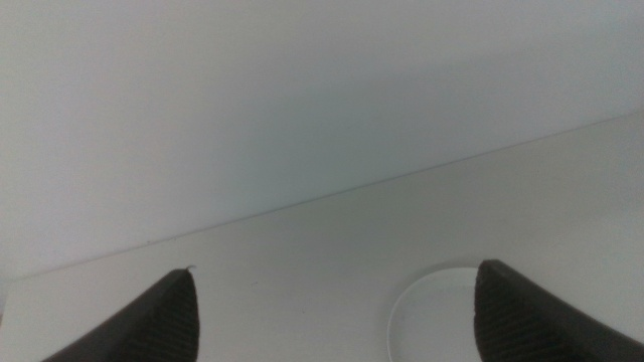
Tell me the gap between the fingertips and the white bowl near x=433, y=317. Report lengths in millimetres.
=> 415
